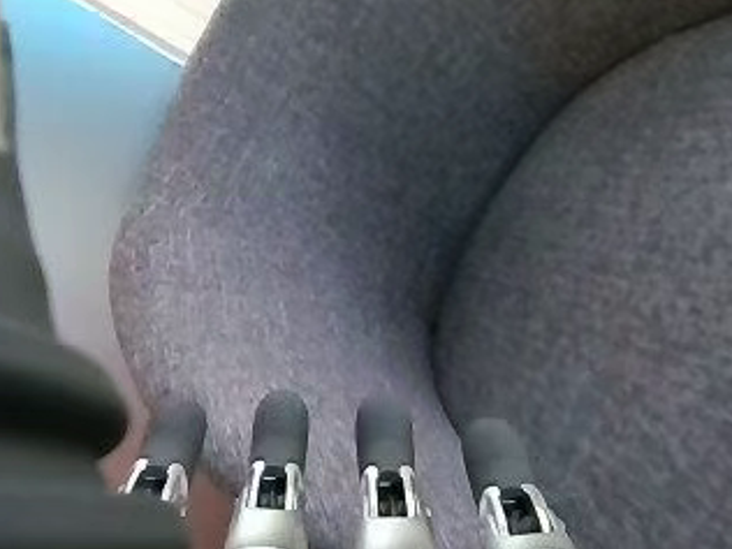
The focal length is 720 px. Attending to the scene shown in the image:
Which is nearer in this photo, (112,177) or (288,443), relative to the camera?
(288,443)

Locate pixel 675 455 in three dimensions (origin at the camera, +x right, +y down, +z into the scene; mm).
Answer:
(193, 112, 477)

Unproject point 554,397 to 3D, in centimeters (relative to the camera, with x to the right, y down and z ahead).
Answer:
(14.9, 9.5, 58.9)

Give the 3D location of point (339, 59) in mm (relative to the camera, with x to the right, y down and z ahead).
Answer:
(-31, -250, 815)

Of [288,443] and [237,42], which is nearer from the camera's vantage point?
[288,443]

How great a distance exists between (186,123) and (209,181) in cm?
8.1

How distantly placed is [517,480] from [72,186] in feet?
2.760

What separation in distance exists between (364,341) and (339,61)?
32.5 cm

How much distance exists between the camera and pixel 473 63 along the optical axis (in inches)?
31.76

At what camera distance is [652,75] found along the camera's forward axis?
700 millimetres

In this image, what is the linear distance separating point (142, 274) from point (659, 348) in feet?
1.552

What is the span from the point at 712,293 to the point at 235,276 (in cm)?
42.7

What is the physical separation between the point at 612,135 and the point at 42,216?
2.136 feet

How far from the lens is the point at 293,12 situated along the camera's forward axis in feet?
2.671

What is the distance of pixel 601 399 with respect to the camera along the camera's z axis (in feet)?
1.798

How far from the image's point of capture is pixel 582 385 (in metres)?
0.571

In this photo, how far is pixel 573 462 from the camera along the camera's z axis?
54.3 centimetres

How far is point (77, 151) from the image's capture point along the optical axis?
86.4cm

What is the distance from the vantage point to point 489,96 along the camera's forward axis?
2.701 feet

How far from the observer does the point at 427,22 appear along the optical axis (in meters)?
0.791
